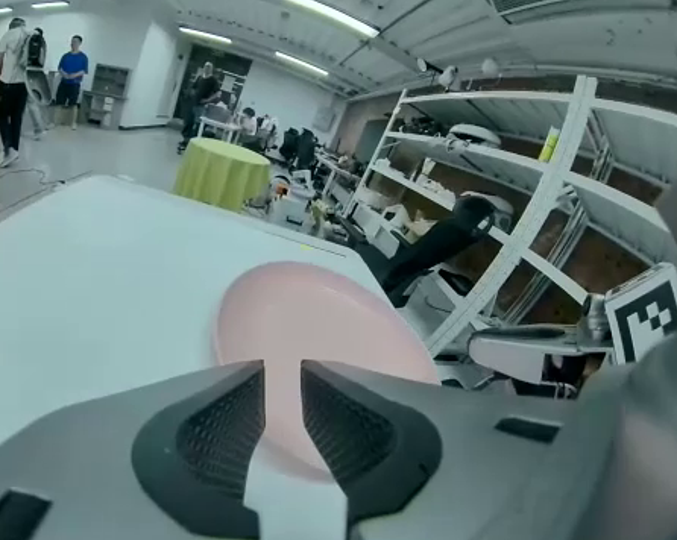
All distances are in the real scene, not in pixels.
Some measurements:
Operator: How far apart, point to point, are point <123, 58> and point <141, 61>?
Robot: Point <141, 61> lies at a distance from point <123, 58> of about 0.38 metres.
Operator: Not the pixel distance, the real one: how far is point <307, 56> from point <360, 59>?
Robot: From point <307, 56> to point <360, 59> it is 1.23 metres.
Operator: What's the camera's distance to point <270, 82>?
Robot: In this image, the depth of point <270, 82> is roughly 4.24 metres.
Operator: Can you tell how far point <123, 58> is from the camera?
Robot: Point <123, 58> sits 2.00 metres from the camera.
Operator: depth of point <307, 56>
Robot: Along the camera's viewing axis, point <307, 56> is 3.71 metres out.
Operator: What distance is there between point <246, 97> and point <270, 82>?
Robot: From point <246, 97> to point <270, 82> it is 0.71 metres.
